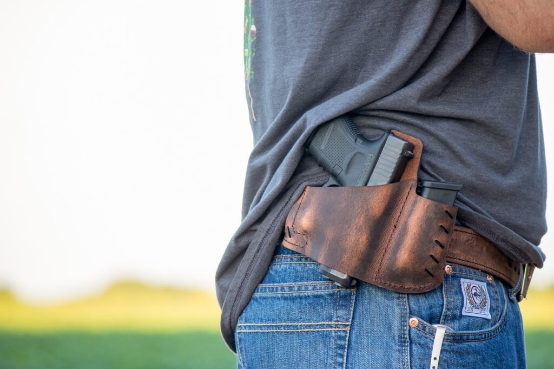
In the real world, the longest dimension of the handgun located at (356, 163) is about 7.0 in.
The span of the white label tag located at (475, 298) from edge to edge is 1.0 in.
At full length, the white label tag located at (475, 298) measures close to 1.6 in.
